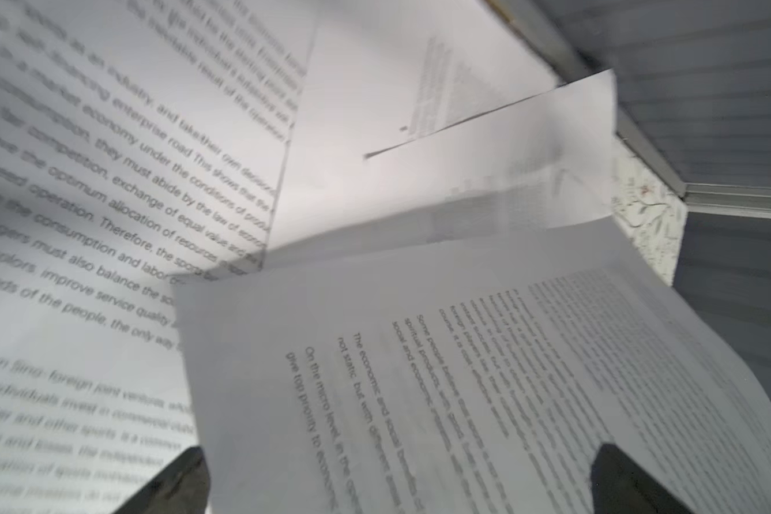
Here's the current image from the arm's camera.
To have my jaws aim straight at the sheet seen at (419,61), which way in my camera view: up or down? Shift up, then it points at the sheet seen at (419,61).
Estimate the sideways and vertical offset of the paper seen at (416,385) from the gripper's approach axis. The sideways and vertical offset from the gripper's axis to the paper seen at (416,385) is 0.8 centimetres right and 2.4 centimetres down.
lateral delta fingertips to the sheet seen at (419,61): Looks like 1.3 centimetres right.
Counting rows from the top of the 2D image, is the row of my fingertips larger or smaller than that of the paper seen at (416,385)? The row number is larger for the fingertips.
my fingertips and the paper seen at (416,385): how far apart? I estimate 5.5 centimetres.
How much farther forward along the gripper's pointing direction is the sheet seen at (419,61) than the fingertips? Looks like 15.1 centimetres.
